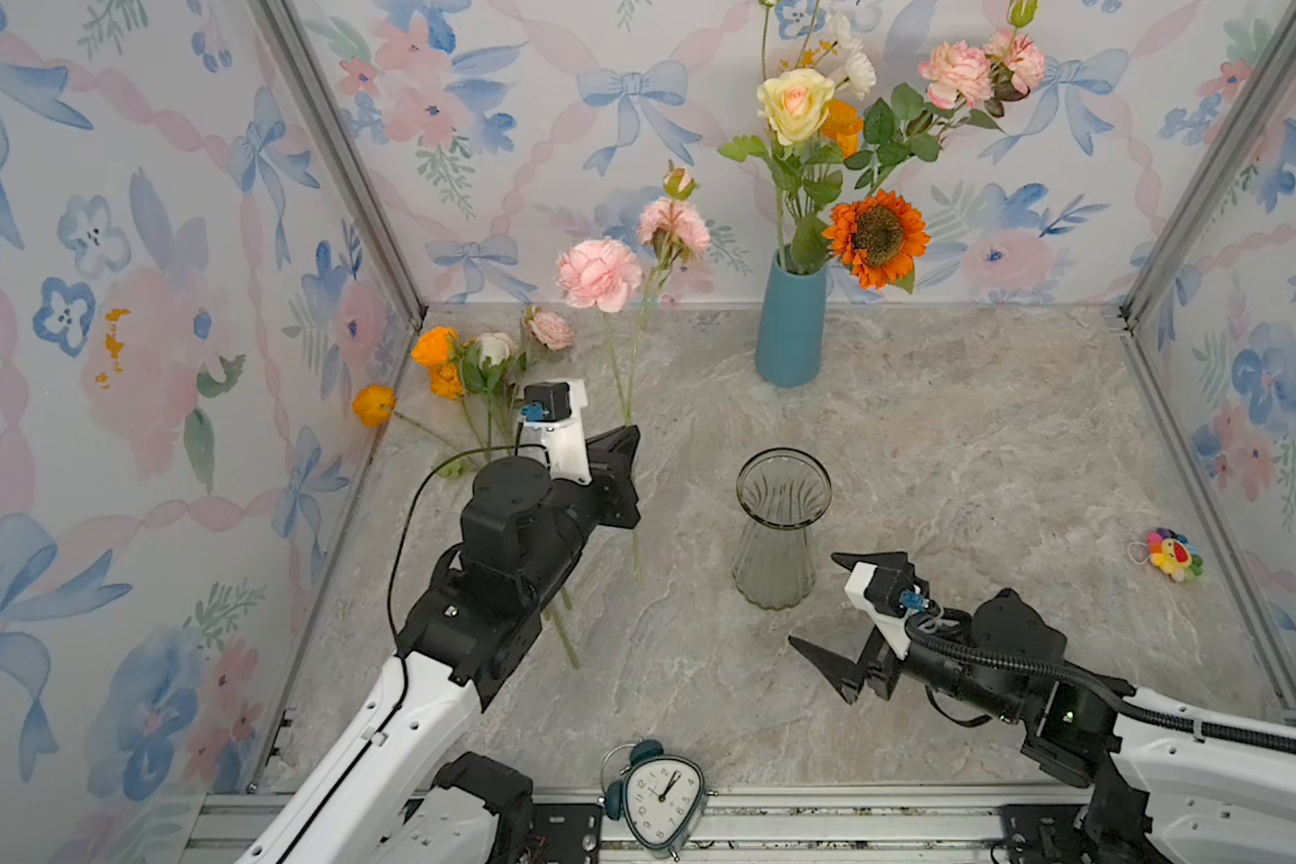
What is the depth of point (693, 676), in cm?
86.8
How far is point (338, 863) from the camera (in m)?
0.43
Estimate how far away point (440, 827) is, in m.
0.61
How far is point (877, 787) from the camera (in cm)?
80.6
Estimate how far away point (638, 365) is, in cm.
116.3
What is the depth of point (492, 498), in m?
0.55
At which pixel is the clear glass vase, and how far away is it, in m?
(774, 551), 0.909 m
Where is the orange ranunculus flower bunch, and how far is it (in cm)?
(435, 350), 111.6 cm
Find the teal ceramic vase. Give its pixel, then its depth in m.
(791, 325), 1.090 m
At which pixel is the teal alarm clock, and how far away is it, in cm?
(659, 795), 75.2 cm
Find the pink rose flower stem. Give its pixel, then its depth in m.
(561, 336), 1.147 m
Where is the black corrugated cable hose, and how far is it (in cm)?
(1094, 681), 52.0 cm
